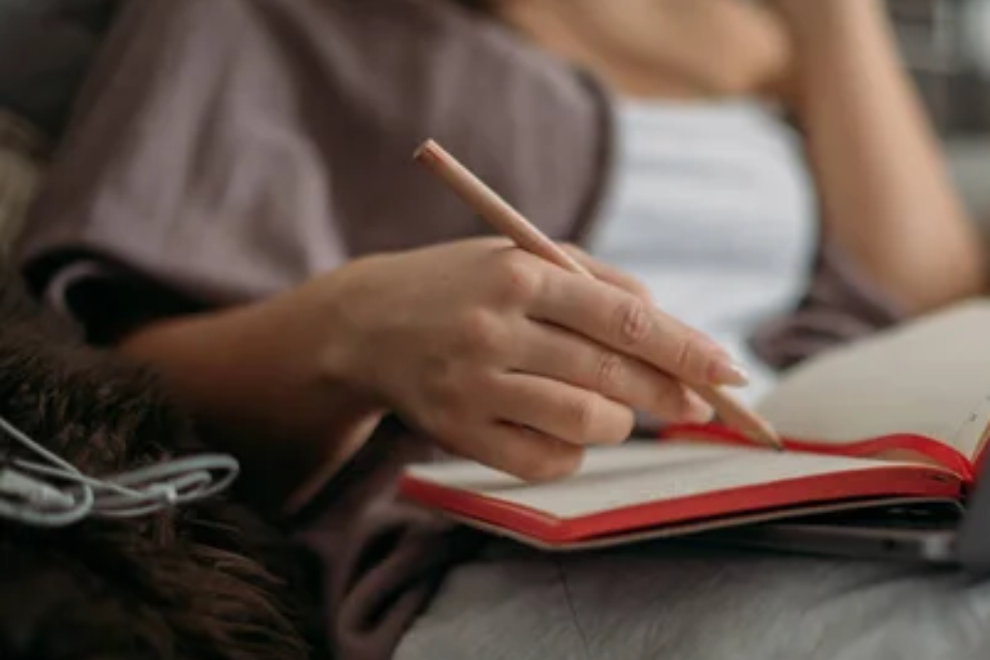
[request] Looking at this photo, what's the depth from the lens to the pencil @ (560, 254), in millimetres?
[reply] 813
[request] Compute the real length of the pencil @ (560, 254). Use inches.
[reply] 6.6
